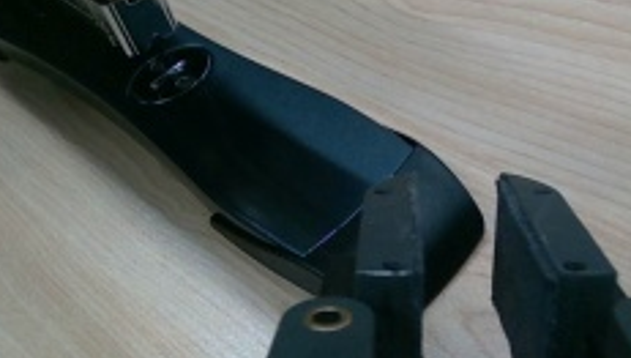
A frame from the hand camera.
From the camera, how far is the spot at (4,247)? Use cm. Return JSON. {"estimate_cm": 19}
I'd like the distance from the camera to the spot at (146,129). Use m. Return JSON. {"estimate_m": 0.18}
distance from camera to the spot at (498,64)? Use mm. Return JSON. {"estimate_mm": 193}
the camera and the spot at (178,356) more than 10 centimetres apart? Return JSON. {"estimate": true}
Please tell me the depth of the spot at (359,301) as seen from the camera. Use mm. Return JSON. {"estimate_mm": 72}
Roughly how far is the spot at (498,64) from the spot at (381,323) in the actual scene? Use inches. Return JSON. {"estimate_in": 6}
